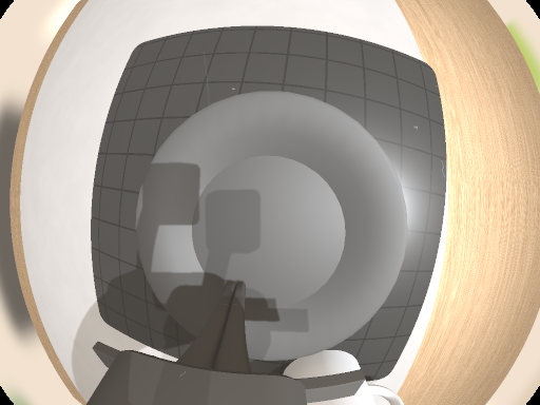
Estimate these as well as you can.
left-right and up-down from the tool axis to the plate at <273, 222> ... right 2.5 cm, then up 4.3 cm
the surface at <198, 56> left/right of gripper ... left
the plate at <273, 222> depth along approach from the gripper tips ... 1.1 cm
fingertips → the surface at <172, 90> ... 16.3 cm
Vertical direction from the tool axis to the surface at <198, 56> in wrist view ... up
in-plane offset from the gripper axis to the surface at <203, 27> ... left 4.3 cm, then up 22.0 cm
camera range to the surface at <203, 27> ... 13.9 cm
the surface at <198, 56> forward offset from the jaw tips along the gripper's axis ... 4.9 cm
